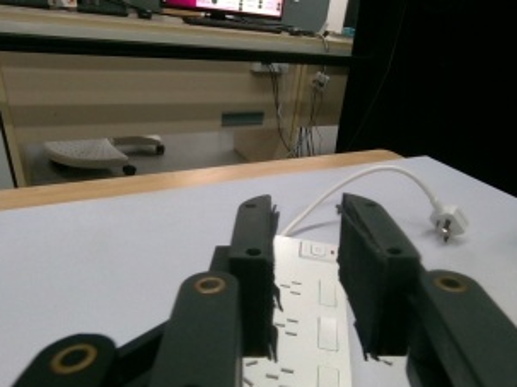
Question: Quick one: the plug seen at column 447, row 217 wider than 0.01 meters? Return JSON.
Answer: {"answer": true}

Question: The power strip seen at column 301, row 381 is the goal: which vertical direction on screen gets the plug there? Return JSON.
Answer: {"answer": "down"}

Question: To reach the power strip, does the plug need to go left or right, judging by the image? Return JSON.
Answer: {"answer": "left"}

